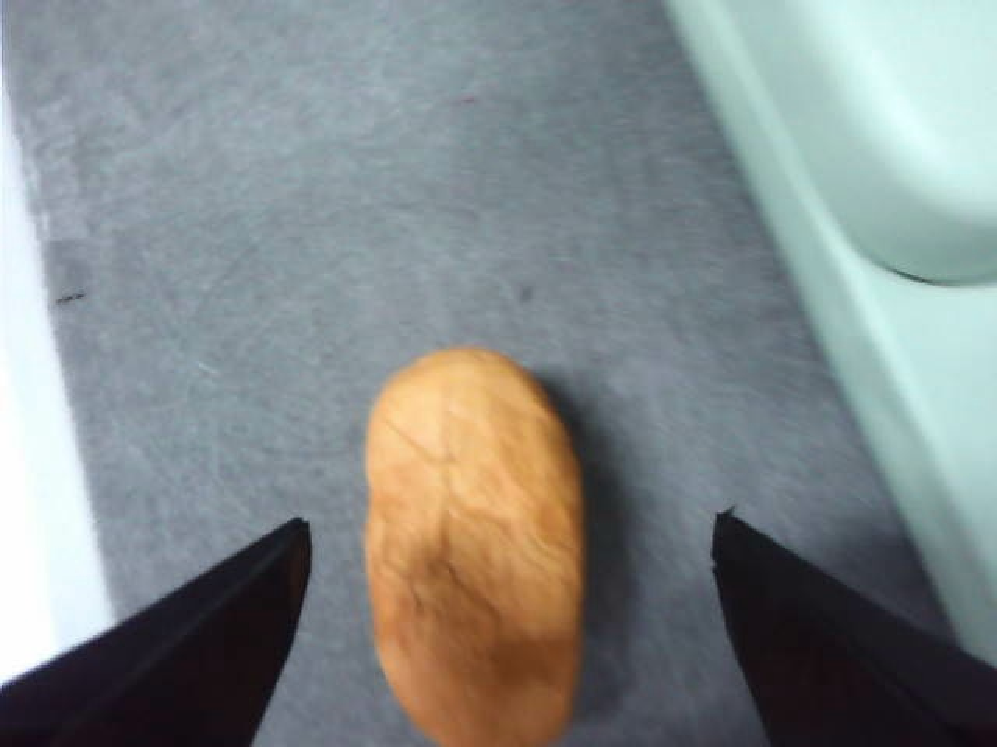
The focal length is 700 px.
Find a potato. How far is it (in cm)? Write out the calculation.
Location: (475, 551)
Endpoints: (365, 547), (583, 547)
Apparent size = 583 - 365 = 218 px
True size ~ 4.5 cm
Depth = focal length * true size / apparent size = 700 * 4.5 / 218 = 14.4 cm
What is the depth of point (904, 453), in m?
0.149
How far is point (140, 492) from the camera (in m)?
0.208
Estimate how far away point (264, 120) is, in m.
0.231
